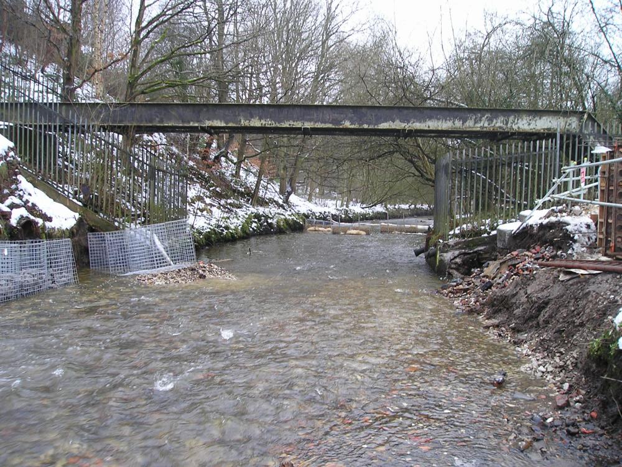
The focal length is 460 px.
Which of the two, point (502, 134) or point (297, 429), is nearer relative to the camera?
point (297, 429)

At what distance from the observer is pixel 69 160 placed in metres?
11.1

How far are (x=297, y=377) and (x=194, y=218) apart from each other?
41.0ft

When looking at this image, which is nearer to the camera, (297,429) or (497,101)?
(297,429)

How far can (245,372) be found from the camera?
4.78 m

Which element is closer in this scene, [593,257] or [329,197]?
[593,257]

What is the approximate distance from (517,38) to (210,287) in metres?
15.7

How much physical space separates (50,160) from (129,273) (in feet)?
12.2

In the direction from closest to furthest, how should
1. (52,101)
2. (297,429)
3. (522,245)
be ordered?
(297,429)
(522,245)
(52,101)

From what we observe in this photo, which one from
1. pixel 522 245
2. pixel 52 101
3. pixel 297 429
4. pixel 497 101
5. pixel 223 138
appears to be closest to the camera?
pixel 297 429

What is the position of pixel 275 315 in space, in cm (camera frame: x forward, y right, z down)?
(711, -54, 127)

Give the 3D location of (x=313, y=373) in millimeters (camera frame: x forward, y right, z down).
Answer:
(4750, 29, 1450)

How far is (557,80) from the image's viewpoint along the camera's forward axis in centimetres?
1711

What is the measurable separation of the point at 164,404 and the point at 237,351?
1.46 metres

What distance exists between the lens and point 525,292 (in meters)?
6.41

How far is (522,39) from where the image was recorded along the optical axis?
58.1ft

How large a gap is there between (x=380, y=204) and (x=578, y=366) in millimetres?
43419

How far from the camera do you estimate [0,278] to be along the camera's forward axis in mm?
7344

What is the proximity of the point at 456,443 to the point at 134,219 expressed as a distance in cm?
1100

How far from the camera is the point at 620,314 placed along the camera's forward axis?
3.93 metres

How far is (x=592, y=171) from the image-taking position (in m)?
10.9

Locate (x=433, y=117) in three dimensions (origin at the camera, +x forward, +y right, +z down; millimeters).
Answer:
(12352, 3303, -3103)

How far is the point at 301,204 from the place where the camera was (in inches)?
1382
